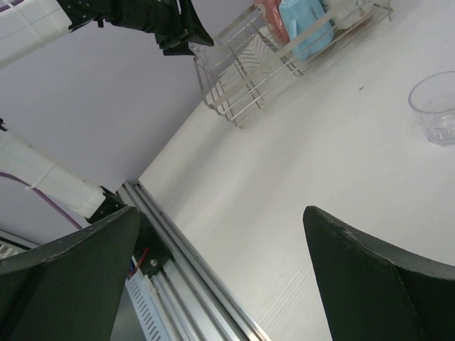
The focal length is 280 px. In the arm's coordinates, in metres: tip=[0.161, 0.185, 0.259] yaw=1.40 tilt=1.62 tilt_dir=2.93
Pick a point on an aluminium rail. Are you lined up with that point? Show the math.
Aluminium rail: pixel (184, 249)
Where the gripper would land if it went straight down: (358, 322)
Offset right in the picture: about -0.273 m
Offset up in the picture: about 0.173 m
Picture right, in the arm's axes = (cos(yaw), sin(yaw)) = (cos(1.40), sin(1.40)) = (0.170, 0.985)
Picture up, in the arm's axes = (-sin(yaw), cos(yaw)) = (-0.985, 0.170)
Move = offset right * picture right + offset up * picture up = -0.273 * (0.170, 0.985) + 0.173 * (-0.985, 0.170) = (-0.217, -0.239) m
Target = tip + move = (0.161, 0.185) + (-0.217, -0.239) = (-0.056, -0.054) m
Distance to move = sqrt((-0.217)^2 + (-0.239)^2) = 0.323 m
Lined up (within 0.02 m)? 0.323 >= 0.02, so no
